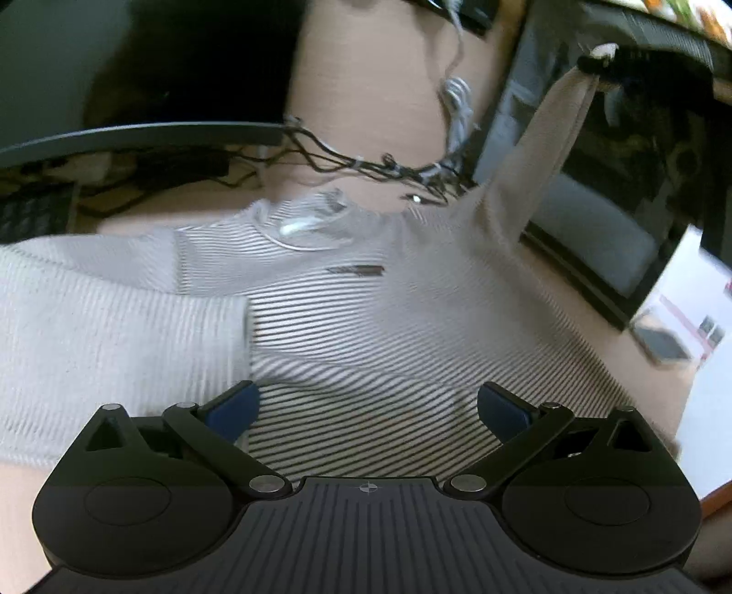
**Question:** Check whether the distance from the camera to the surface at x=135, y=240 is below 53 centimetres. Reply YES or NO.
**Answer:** YES

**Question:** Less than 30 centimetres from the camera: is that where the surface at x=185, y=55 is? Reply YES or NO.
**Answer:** YES

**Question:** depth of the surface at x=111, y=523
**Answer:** It's roughly 3.9 centimetres from the lens.

